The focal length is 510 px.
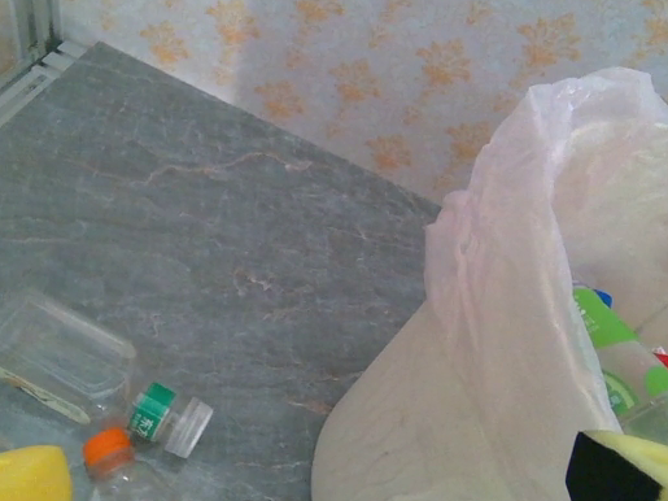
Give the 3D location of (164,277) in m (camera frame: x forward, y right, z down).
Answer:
(0.453, -0.153, 0.024)

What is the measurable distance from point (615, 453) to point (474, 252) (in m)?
0.124

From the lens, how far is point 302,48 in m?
0.541

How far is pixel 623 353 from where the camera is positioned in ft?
0.797

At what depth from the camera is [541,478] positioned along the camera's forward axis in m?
0.162

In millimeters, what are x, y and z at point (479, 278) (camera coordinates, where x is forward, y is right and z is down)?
(191, 54, 10)

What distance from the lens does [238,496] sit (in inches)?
14.66

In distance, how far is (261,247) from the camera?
1.671ft

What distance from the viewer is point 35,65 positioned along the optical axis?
0.570 metres

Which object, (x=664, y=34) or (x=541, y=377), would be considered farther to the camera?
(x=664, y=34)

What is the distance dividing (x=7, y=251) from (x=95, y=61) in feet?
0.880

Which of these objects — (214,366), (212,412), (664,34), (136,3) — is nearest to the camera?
(212,412)

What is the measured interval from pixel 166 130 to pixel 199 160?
0.052m

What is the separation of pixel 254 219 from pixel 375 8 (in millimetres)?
235

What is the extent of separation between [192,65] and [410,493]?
51.8cm

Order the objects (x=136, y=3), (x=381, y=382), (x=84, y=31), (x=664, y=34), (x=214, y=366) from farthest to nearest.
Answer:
(x=84, y=31) → (x=136, y=3) → (x=664, y=34) → (x=214, y=366) → (x=381, y=382)

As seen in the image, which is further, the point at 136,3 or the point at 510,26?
the point at 136,3

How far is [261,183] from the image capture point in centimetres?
55.8

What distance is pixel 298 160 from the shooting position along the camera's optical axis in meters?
0.601

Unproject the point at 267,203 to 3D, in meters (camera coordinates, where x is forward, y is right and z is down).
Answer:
(0.546, -0.071, -0.050)

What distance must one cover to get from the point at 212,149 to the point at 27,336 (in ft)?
0.964

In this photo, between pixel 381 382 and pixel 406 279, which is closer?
pixel 381 382

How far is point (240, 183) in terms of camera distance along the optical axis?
548 millimetres
